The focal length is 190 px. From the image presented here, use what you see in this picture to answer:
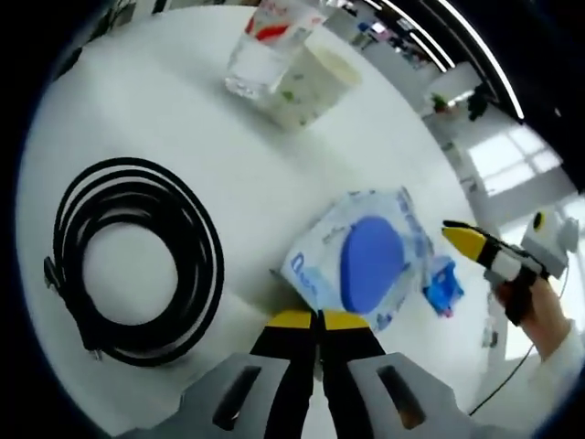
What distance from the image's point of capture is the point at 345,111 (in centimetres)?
26.7

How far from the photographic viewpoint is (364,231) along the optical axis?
0.170m

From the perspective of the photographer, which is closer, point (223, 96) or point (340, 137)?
point (223, 96)

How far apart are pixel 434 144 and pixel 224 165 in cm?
88.9

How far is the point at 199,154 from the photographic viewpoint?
0.396 ft

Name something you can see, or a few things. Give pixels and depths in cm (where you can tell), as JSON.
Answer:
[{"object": "clear plastic bottle", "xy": [265, 41]}, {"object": "small blue packet", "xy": [443, 283], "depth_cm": 26.9}, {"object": "white table", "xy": [183, 110], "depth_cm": 11.8}, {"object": "coiled black cable", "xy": [137, 261]}, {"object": "pale cup", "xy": [315, 78], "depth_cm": 11.9}, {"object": "round blue lid", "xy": [370, 265], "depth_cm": 16.2}]

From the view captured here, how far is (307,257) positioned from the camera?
0.127 meters

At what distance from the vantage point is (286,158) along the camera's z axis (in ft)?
0.549

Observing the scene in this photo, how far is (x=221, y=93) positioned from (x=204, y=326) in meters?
0.198

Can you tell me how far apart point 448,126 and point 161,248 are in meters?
3.344

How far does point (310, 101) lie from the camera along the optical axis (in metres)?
0.140

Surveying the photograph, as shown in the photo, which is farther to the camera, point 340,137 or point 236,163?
point 340,137

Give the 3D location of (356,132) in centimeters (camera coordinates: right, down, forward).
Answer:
(6.8, -13.9, 26.1)

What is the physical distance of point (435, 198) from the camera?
40.0 cm

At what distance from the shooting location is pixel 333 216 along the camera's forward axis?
0.158 meters

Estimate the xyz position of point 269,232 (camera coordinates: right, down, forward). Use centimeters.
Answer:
(-3.0, 0.5, 13.7)

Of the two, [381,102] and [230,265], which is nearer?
[230,265]

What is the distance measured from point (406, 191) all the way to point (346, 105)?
17.3 cm
